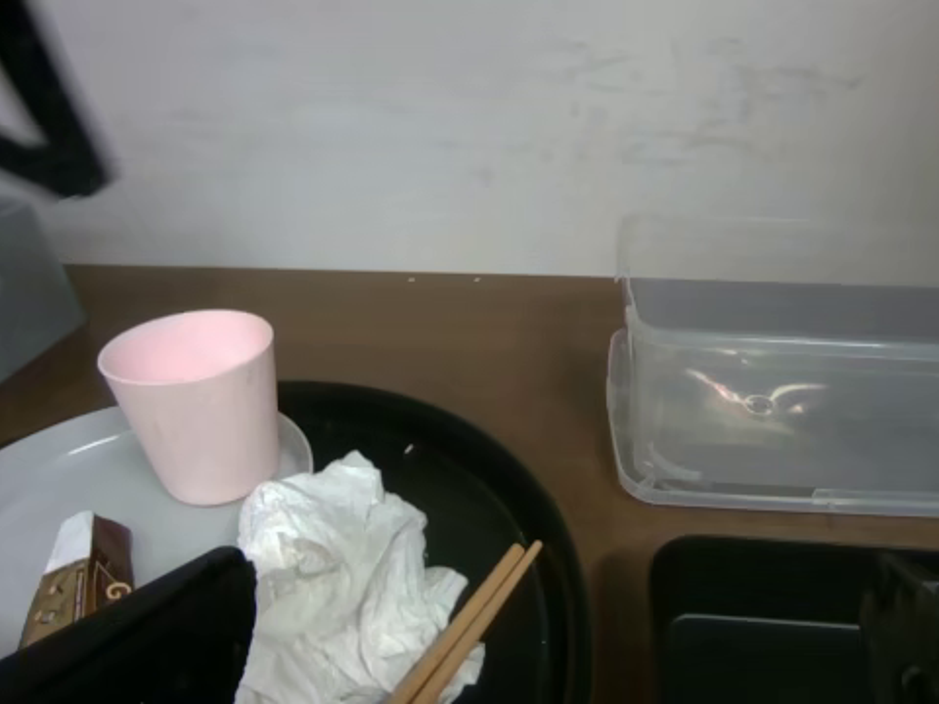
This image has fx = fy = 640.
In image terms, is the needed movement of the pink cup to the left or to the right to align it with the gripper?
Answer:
Right.
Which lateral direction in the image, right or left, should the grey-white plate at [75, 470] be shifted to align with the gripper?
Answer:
Right.
